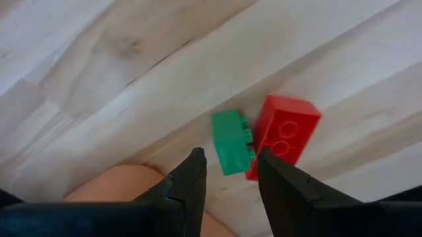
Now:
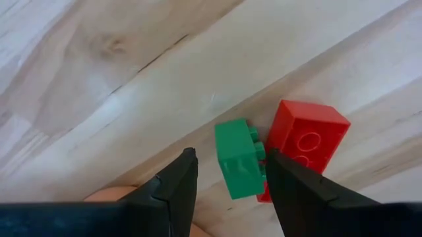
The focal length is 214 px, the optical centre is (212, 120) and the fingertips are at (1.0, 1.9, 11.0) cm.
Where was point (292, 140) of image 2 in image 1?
[274, 127]
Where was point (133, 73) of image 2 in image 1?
[146, 69]
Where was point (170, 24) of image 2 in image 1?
[179, 29]
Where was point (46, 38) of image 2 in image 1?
[79, 39]
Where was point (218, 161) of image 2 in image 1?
[214, 146]
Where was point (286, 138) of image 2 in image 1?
[269, 126]
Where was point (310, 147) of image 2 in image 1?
[289, 134]
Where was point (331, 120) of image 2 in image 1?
[305, 112]
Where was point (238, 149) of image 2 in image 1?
[230, 135]
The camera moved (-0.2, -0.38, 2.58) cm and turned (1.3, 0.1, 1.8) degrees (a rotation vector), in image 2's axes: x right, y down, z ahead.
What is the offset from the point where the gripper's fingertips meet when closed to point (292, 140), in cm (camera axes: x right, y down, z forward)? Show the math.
Match in image 1: (274, 127)
Lens distortion: small
With the camera's turn undone = (274, 127) rotated by (-1.3, -0.1, -1.8) degrees = (274, 130)
Shift in x = 274 - 292 = -18 px
Pixels from centre = 274 - 212 = 62 px
Depth = (focal length * move right - pixels from centre * move ahead) / shift = (214 * (-0.2) - 62 * 2.58) / (-18) = (-42.8 - 159.96) / (-18) = -202.76 / (-18) = 11.3 cm
Right of the camera = (x - centre x) * depth / focal length = (292 - 212) * 11.3 / 214 = 4.2 cm
Down from the camera = (y - centre y) * depth / focal length = (140 - 120) * 11.3 / 214 = 1.1 cm
From the fingertips = (right, down, depth) - fingertips = (4.2, 1.1, 11.3) - (1.0, 1.9, 11.0) = (3.2, -0.8, 0.3) cm
Between the fingers? maybe
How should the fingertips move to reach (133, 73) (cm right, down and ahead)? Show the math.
Match in image 1: (146, 69)
Lens distortion: small, but there's too little parallax to triangulate reliably
Depth: about 11.0 cm
Right of the camera = (x - centre x) * depth / focal length = (133 - 212) * 11.0 / 214 = -4.1 cm
Down from the camera = (y - centre y) * depth / focal length = (73 - 120) * 11.0 / 214 = -2.4 cm
From the fingertips = (right, down, depth) - fingertips = (-4.1, -2.4, 11.0) - (1.0, 1.9, 11.0) = (-5.1, -4.3, 0.0) cm
Between the fingers? no
